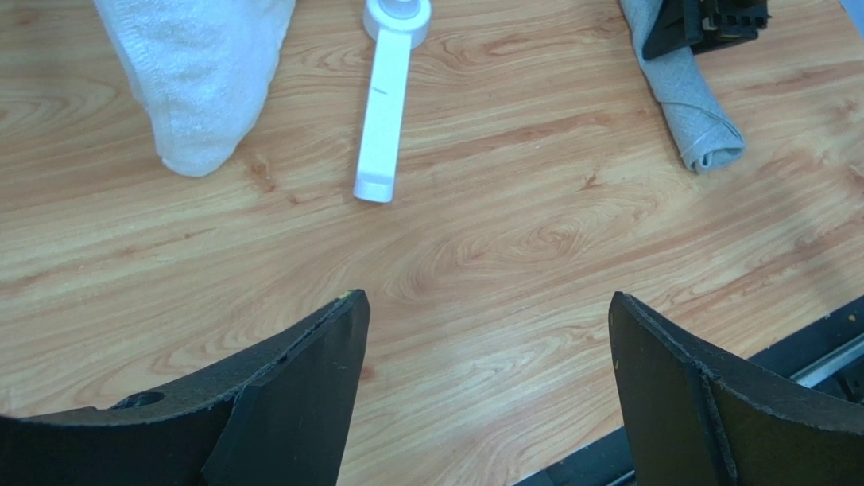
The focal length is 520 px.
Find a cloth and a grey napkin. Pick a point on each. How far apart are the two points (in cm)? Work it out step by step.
Cloth: pixel (195, 3), depth ≈ 22.0 cm
Grey napkin: pixel (704, 132), depth ≈ 49.8 cm
Offset in the image plane ≈ 33.4 cm
Depth offset = 49.8 - 22.0 = 27.8 cm
Straight-line distance = sqrt(offset in the image plane^2 + depth offset^2) = sqrt(33.4^2 + 27.8^2) = 43.5 cm
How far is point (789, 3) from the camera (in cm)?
66.5
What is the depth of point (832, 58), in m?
0.655
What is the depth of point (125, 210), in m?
0.358
